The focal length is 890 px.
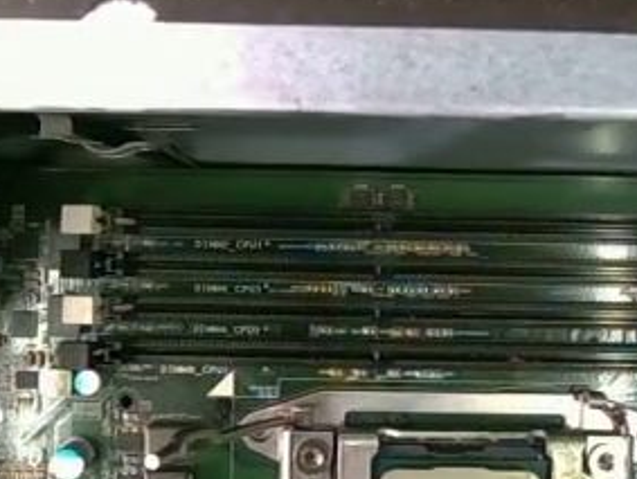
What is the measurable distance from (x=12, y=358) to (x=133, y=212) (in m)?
0.046

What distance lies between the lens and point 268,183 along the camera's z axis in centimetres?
21.5

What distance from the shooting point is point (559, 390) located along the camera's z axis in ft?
0.712

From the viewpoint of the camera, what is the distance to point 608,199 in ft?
0.715

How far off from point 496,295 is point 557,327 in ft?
0.054

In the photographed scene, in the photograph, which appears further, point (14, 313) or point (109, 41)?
point (14, 313)

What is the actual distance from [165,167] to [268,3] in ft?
0.493

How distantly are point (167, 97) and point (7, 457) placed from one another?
0.170m

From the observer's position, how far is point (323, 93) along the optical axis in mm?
67

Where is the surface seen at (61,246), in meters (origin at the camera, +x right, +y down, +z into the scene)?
(-0.062, 0.002, 0.212)

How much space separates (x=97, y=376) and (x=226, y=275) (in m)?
0.038

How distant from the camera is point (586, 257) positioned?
0.217 metres

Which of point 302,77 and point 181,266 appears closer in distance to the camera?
point 302,77

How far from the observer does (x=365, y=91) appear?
0.067 metres

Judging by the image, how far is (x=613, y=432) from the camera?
0.707 feet

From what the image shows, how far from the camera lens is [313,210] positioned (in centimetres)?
21.5

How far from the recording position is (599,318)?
21.7cm

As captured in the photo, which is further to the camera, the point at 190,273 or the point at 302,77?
the point at 190,273

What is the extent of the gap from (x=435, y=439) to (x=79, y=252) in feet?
0.308

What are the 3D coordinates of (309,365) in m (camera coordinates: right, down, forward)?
(-0.002, 0.030, 0.214)

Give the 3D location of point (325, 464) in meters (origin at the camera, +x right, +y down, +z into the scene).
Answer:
(0.001, 0.052, 0.209)
